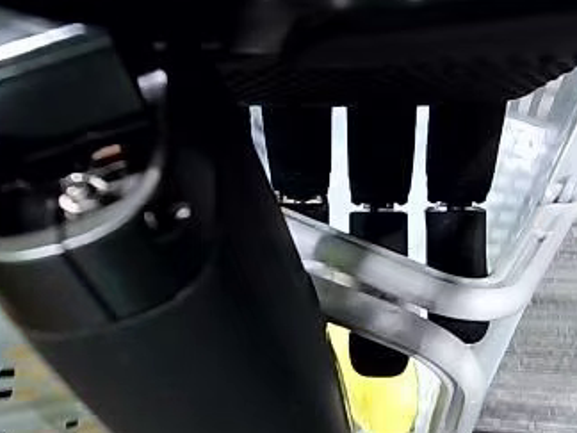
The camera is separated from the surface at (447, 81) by 7.1 centimetres.
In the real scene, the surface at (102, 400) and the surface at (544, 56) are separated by 6.7 centimetres, point to point.
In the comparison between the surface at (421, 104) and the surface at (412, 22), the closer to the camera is the surface at (412, 22).
